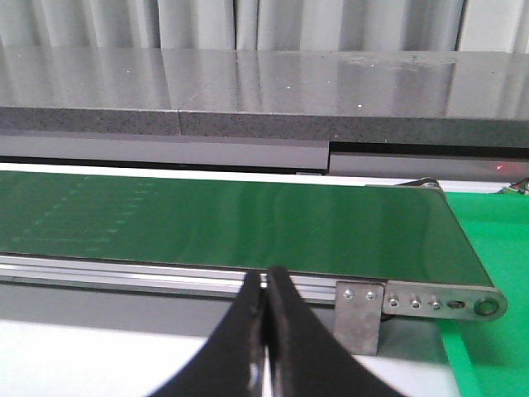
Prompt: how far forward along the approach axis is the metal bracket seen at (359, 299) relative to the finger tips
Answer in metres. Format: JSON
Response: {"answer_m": 0.154}

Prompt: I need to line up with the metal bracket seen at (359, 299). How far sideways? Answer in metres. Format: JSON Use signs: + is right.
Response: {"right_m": 0.067}

